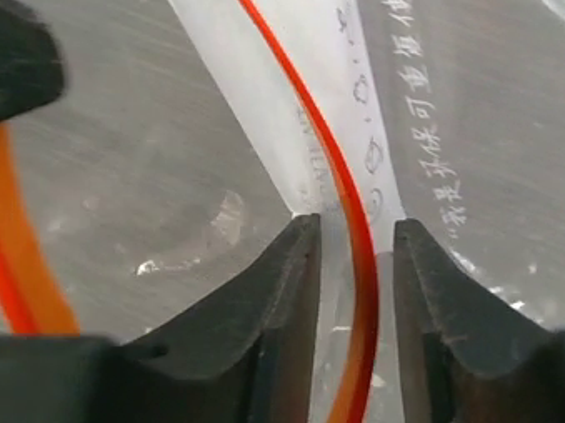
Query: Find the distance between the spot at pixel (269,297) and the spot at pixel (527,212). Report lengths in centimeters.
Result: 17.0 cm
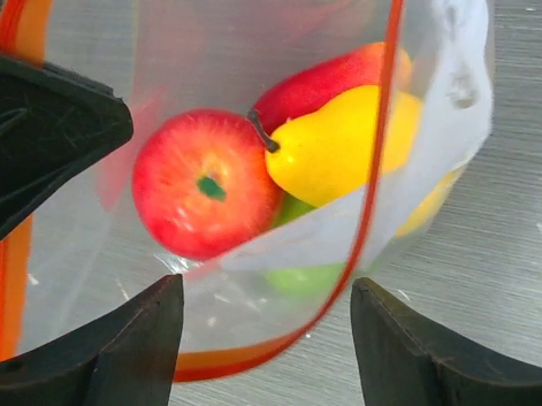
Query: Find the distance between the spot at pixel (40,297) and the spot at pixel (427,296). Report lengths in centimeters.
Result: 34.2 cm
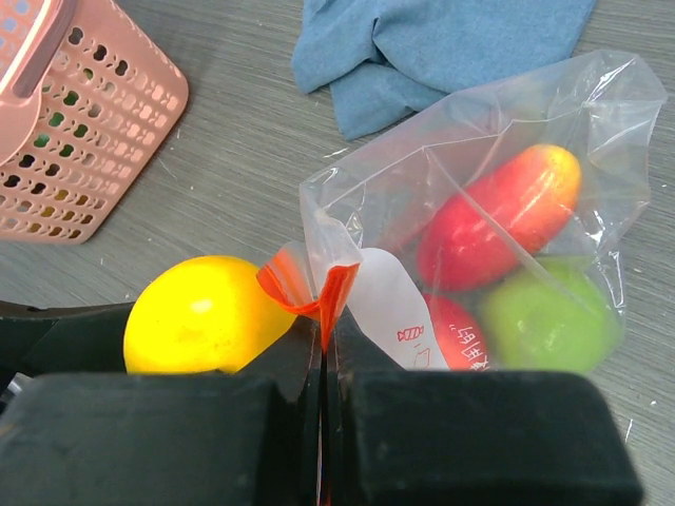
Query: Find the distance between the spot at pixel (615,275) and the spot at pixel (142,90). Report lengths in centimeters.
Result: 42.7 cm
